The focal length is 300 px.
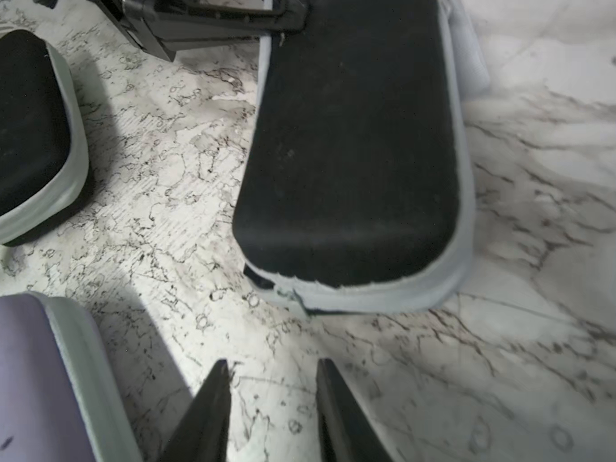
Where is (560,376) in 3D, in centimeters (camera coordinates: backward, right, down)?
(-11.6, 8.4, 4.5)

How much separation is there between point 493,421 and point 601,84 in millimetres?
146

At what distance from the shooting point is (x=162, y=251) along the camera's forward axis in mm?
162

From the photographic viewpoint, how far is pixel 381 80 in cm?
12.4

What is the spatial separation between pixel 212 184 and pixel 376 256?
0.362 ft

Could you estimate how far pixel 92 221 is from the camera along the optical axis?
180mm

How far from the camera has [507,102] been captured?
15.5cm

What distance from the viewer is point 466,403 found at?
0.390 feet

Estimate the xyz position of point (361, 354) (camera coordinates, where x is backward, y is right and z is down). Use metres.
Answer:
(-0.129, 0.020, 0.046)

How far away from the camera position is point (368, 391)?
0.408 feet

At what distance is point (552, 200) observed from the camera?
0.445 feet

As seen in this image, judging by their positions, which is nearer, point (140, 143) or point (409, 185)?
point (409, 185)

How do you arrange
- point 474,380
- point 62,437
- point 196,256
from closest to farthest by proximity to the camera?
1. point 62,437
2. point 474,380
3. point 196,256

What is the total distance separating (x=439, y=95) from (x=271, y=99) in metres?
0.069

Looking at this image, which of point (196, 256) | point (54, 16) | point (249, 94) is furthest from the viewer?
point (54, 16)

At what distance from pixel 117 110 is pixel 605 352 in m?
0.299

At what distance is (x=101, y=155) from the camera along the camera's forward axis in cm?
20.2

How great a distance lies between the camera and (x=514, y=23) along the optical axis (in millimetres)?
172

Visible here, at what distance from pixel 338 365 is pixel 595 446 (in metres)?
0.080

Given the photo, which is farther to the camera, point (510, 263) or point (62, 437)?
point (510, 263)

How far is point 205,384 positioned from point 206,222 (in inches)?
3.81

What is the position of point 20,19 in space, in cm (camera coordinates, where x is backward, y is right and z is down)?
(-33.4, -37.6, -25.8)

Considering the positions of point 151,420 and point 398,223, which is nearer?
point 398,223
